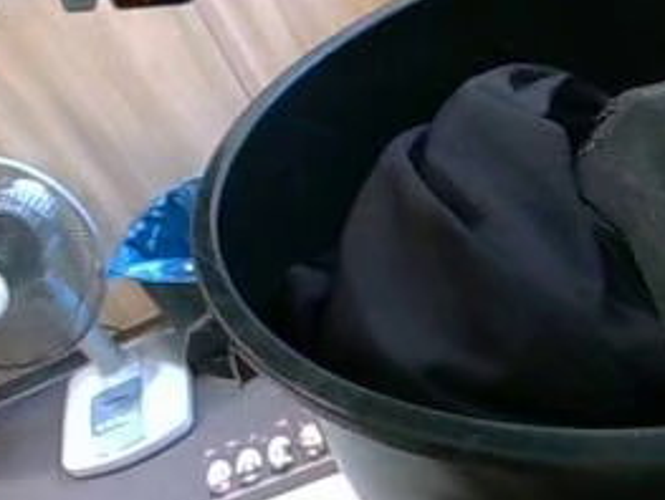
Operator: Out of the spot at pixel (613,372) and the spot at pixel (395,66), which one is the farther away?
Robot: spot at pixel (395,66)
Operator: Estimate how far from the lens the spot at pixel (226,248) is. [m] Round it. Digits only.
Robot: 0.36
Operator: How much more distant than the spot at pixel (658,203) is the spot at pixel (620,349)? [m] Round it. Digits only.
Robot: 0.22
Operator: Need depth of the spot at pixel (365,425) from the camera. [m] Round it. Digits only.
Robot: 0.28
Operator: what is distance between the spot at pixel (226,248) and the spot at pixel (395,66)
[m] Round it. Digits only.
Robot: 0.14
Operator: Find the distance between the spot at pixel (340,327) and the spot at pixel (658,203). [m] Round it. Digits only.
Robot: 0.27
